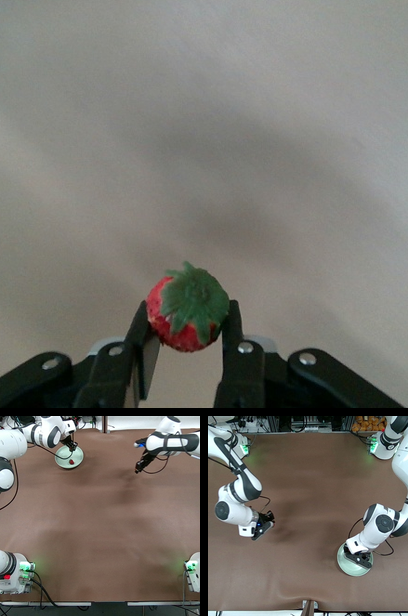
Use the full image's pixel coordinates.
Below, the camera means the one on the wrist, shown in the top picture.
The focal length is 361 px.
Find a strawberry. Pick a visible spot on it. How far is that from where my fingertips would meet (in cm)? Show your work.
Where the fingertips would meet: at (189, 319), depth ≈ 16.4 cm
Strawberry: at (185, 308), depth ≈ 14.2 cm
Ahead = object depth − fingertip depth = 14.2 − 16.4 = -2.2 cm
Right of the fingertips ≈ 0.0 cm
Down from the fingertips ≈ -1.2 cm
Total distance = √(ahead² + right² + down²) = √((-2.2)² + 0.0² + (-1.2)²) = 2.5 cm
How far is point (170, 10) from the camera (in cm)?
24.4
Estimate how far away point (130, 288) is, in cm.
26.3
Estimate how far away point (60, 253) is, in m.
0.28
